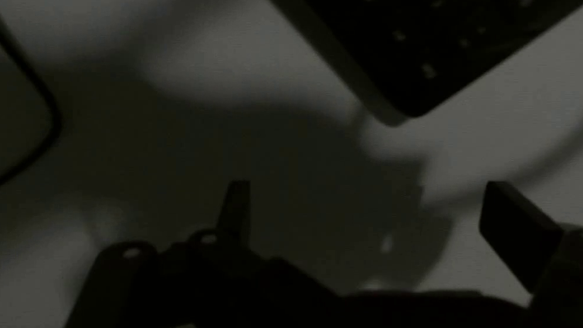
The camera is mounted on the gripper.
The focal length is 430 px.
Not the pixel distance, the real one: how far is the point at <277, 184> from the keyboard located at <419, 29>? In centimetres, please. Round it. 10 cm
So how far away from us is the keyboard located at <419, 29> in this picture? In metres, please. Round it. 0.16 m
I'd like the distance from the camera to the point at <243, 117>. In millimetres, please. 196 mm
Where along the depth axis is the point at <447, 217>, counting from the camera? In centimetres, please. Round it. 24 cm
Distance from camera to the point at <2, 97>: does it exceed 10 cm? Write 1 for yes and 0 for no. 1
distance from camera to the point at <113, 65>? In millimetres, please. 178 mm
